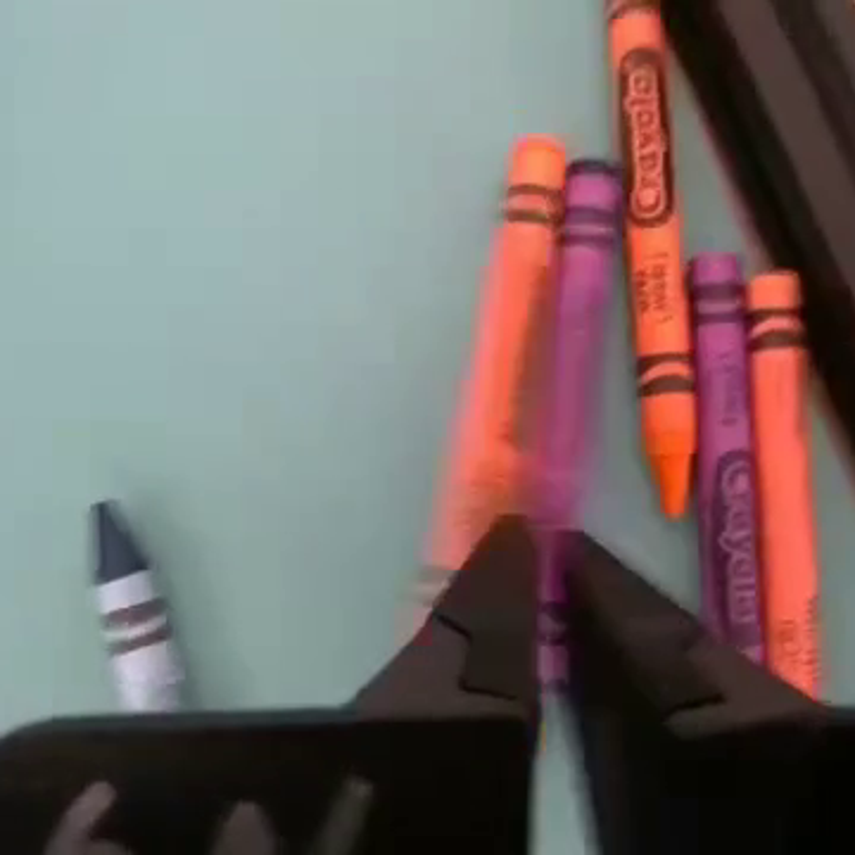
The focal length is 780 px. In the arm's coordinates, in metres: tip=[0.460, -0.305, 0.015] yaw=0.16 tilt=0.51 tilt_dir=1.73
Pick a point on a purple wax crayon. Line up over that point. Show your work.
Purple wax crayon: at (573, 357)
Spot straight below the gripper: (546, 565)
Error right in the image ≈ 0.003 m
Error up in the image ≈ 0.027 m
Image right, in the arm's axes = (cos(yaw), sin(yaw)) = (cos(0.16), sin(0.16)) = (0.987, 0.159)
Image up, in the arm's axes = (-sin(yaw), cos(yaw)) = (-0.159, 0.987)
Move = error right × image right + error up × image up = 0.003 × (0.987, 0.159) + 0.027 × (-0.159, 0.987) = (-0.001, 0.027) m
New position = tip + move = (0.460, -0.305) + (-0.001, 0.027) = (0.459, -0.278) m
Distance to move = √((-0.001)² + 0.027²) = 0.027 m
Lined up already (within 0.02 m)? 0.027 ≥ 0.02, so no
